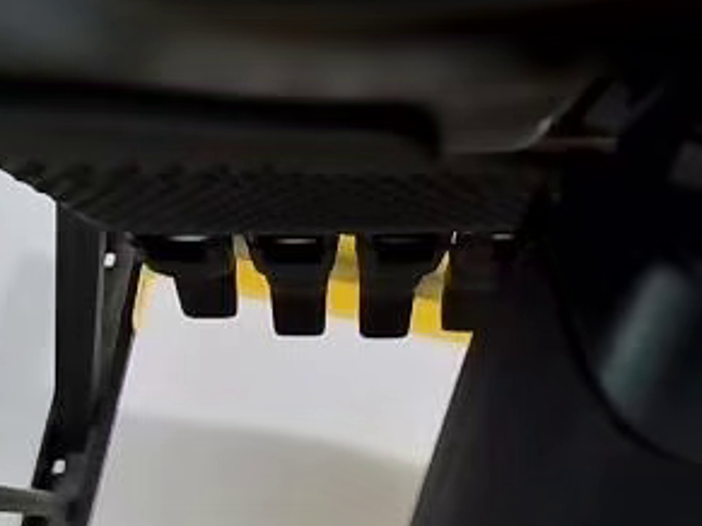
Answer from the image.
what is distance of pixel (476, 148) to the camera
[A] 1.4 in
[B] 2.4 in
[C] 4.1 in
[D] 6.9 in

[B] 2.4 in

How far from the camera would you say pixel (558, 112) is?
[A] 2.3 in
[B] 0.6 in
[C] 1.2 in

[A] 2.3 in

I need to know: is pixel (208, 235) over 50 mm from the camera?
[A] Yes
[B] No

[A] Yes

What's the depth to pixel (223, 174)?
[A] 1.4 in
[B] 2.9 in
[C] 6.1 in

[B] 2.9 in

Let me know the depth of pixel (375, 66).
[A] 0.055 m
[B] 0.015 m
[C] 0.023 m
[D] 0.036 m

[A] 0.055 m

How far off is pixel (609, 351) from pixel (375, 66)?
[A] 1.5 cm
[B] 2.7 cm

[B] 2.7 cm

